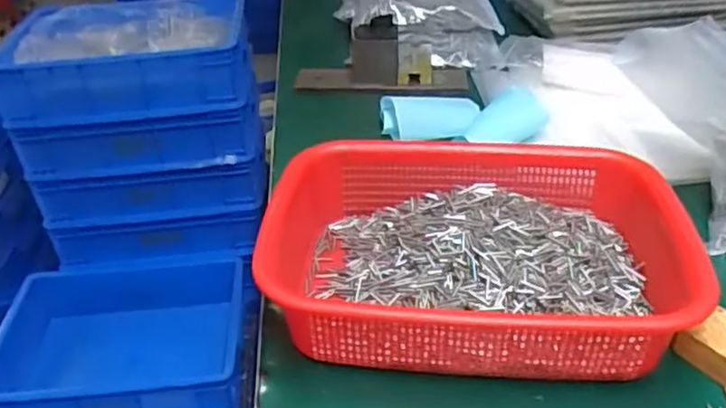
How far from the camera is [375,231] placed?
54.6 centimetres

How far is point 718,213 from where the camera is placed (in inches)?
21.86

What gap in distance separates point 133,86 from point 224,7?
311 millimetres

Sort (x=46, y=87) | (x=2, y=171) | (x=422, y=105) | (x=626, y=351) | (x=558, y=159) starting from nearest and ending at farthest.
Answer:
(x=626, y=351) < (x=558, y=159) < (x=422, y=105) < (x=46, y=87) < (x=2, y=171)

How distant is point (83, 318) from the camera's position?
3.980ft

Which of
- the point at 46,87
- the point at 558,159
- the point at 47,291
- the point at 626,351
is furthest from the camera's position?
the point at 47,291

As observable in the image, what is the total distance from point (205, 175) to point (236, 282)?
230mm

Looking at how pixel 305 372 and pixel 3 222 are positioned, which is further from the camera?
pixel 3 222

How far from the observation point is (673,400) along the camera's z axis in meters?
0.420

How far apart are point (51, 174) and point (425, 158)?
813mm

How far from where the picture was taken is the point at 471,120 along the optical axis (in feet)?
2.314

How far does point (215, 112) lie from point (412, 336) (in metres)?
0.766

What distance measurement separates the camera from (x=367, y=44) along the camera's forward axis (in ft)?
2.574

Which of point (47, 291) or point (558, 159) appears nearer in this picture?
point (558, 159)

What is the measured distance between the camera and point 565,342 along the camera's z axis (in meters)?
0.398

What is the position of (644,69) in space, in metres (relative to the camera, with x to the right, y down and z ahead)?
(0.242, -0.116, 0.571)

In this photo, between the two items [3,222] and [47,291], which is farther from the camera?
[3,222]

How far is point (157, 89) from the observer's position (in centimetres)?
106.4

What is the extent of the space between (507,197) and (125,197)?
2.681ft

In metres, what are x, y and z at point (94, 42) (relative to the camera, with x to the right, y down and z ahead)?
(-0.494, -0.297, 1.196)

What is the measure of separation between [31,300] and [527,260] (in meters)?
1.046

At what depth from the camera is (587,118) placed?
77.7 cm

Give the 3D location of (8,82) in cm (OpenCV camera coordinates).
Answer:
(-56.4, -19.3, 103.0)
